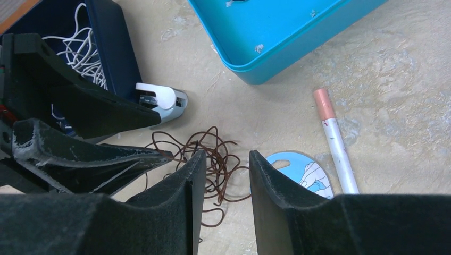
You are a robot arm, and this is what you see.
[request] Where should a robot be, right or left of the marker at 326,112, to pull it away from the side edge of the picture it's nearest?
[reply] Left.
[request] Suppose the photo fades out column by column, beginning on the right. Is the marker at 326,112 gone before the middle of the picture?
[reply] Yes.
